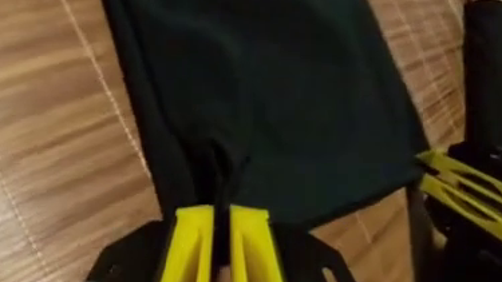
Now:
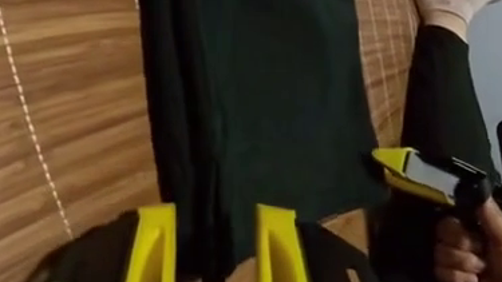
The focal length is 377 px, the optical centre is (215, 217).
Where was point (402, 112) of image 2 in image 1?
[461, 92]
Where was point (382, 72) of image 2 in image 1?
[419, 54]
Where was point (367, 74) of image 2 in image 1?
[398, 57]
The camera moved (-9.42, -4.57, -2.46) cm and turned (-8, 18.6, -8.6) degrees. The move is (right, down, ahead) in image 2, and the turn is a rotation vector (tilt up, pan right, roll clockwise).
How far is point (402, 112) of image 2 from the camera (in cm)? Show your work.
In image 1: (461, 92)
Lens distortion: too large to triangulate
Depth by eye ~ 66.7 cm
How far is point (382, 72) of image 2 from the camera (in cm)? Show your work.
In image 1: (419, 54)
Lens distortion: too large to triangulate
Depth by eye ~ 57.6 cm
